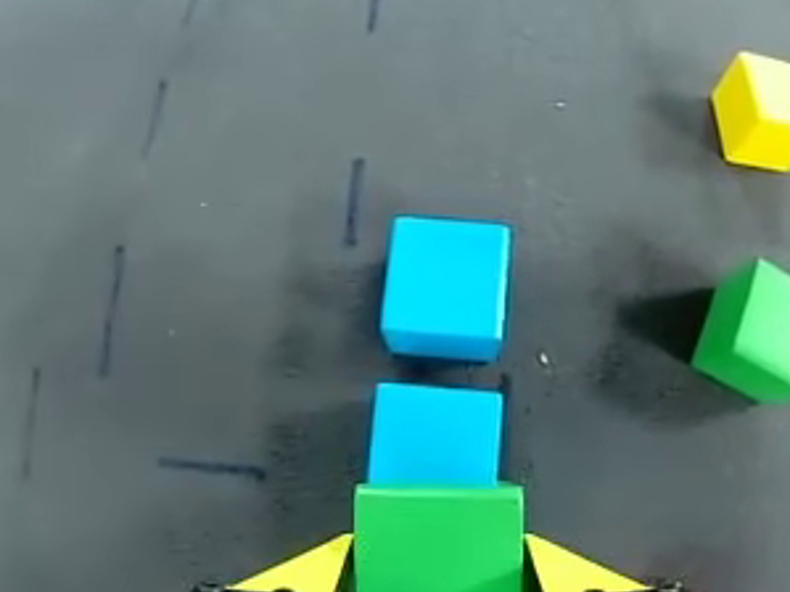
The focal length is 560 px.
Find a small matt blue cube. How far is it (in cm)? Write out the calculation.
Location: (445, 299)
Opposite edges: (386, 284), (505, 294)
Size in pixels = √((505 − 386)² + (294 − 284)²) = 119 px
Real size ≈ 2.9 cm
Depth = focal length × real size ÷ size in pixels = 560 × 2.9 ÷ 119 = 13.6 cm
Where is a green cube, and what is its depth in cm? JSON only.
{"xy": [439, 551], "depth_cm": 9.4}
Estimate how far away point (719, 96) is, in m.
0.174
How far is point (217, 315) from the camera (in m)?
0.167
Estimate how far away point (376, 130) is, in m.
0.180
